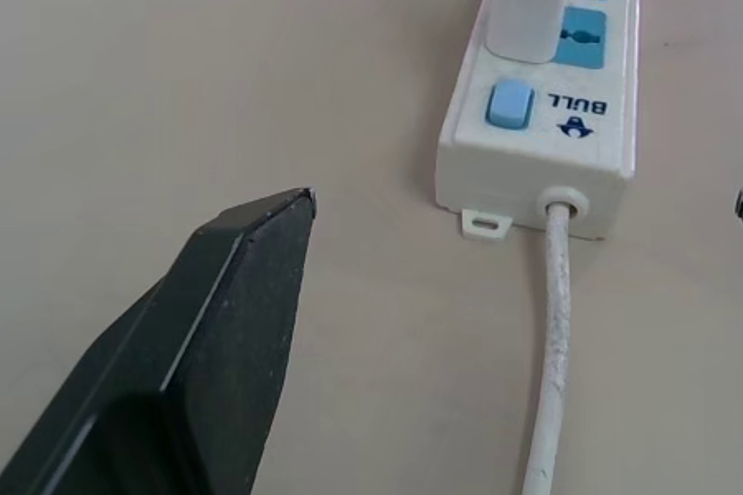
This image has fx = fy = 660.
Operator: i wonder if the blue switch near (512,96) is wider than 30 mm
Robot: nope
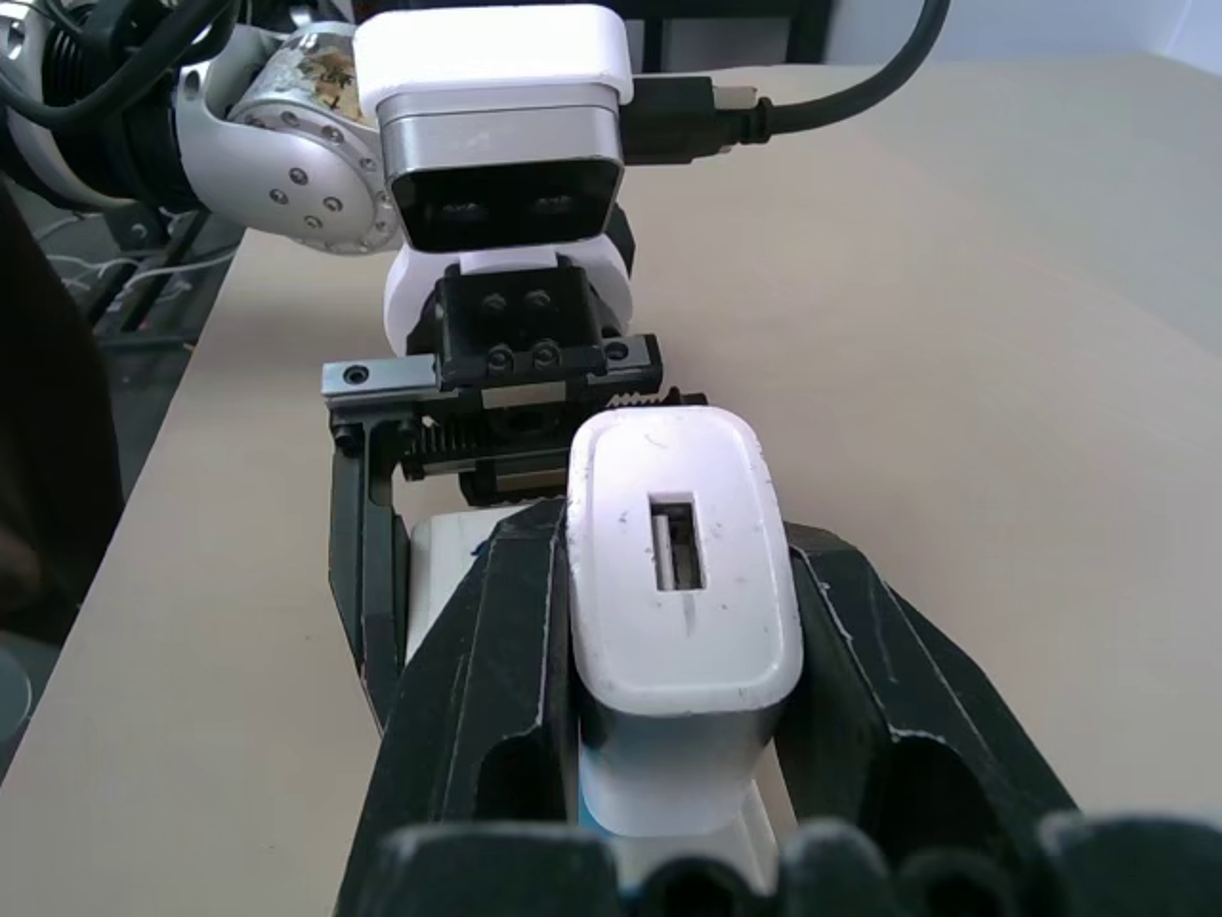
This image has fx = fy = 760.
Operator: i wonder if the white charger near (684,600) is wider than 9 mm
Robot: yep
